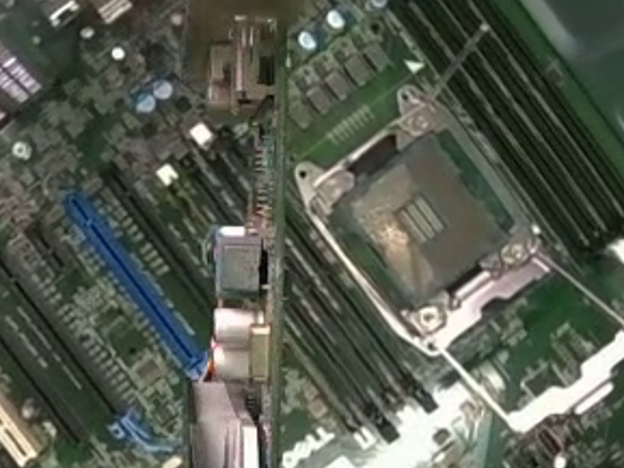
the spot at 368,348 depth - 0.377 m
line length the spot at 163,305 to the spot at 372,361 - 0.095 m
the spot at 473,367 observed depth - 0.384 m
sensor-to-spot at 178,141 distance - 0.350 m
distance camera to the spot at 372,361 - 0.377 m
dist the spot at 368,348 to the spot at 178,141 - 0.122 m
